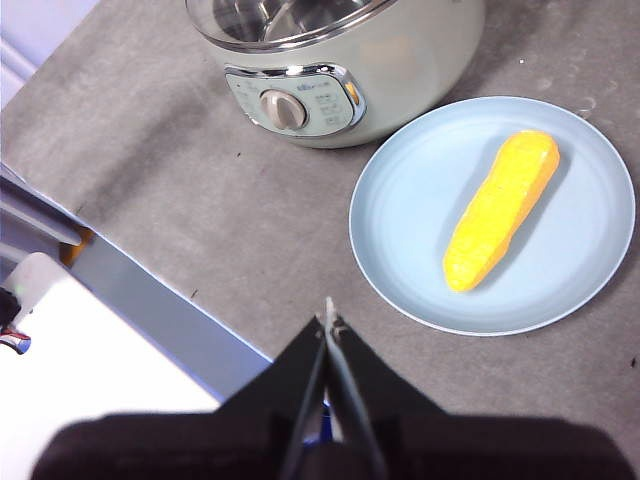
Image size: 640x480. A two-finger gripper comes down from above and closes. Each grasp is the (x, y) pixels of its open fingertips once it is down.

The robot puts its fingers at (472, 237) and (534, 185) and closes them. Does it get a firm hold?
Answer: No

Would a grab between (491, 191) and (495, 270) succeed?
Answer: No

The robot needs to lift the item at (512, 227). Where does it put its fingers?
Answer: [[461, 208], [536, 238]]

